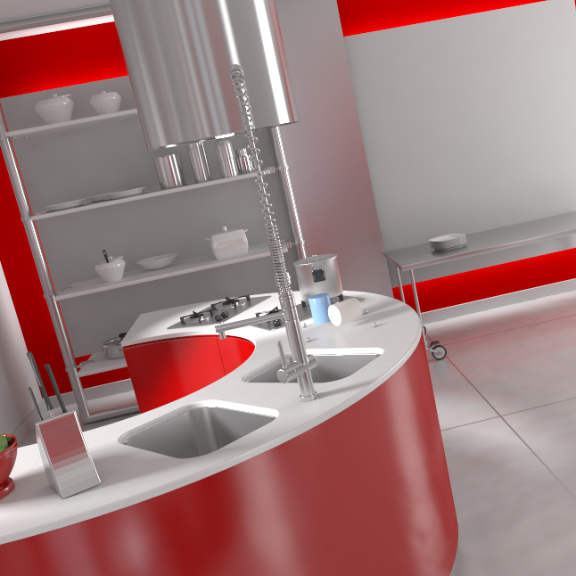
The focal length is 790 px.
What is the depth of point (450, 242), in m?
5.393
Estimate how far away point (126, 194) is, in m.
5.004
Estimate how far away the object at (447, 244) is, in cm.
540.5
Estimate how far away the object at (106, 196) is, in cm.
521.6
